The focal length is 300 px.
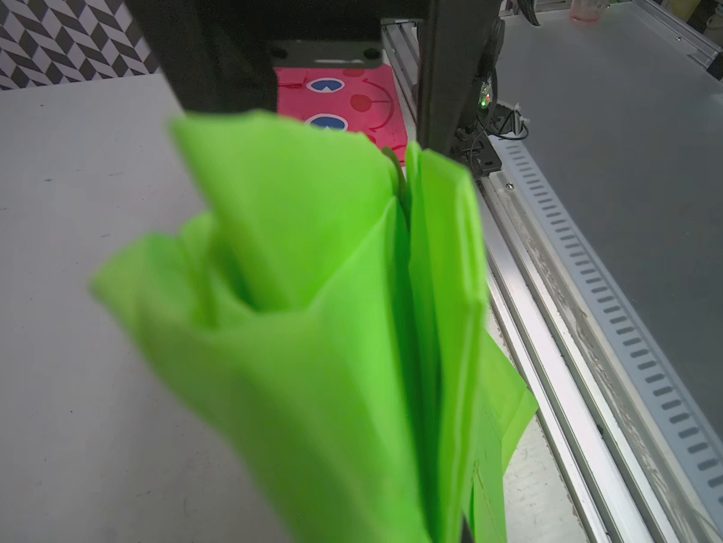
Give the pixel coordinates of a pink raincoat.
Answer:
(340,104)

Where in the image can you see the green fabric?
(317, 329)

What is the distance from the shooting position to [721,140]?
1.230 feet

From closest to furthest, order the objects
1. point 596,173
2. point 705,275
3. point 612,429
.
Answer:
point 612,429 < point 705,275 < point 596,173

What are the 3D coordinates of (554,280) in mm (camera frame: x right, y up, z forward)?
(196, -9, 289)

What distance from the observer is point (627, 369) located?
24.5 centimetres

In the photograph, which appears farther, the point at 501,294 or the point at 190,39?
the point at 501,294

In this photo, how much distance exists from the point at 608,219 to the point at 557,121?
16.8 centimetres

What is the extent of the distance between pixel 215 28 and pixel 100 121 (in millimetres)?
516

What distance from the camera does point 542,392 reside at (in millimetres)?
243

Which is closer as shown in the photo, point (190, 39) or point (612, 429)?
point (190, 39)

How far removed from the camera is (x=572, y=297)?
0.918ft

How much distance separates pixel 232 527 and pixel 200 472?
1.75 inches

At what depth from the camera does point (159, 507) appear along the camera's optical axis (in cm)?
22.8

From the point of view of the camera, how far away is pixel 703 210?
321 mm

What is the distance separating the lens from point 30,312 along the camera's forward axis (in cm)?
31.9

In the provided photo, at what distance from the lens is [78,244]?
357mm

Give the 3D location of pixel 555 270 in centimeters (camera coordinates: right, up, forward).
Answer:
(20.0, 0.1, 29.4)

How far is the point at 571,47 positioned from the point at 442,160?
664 mm
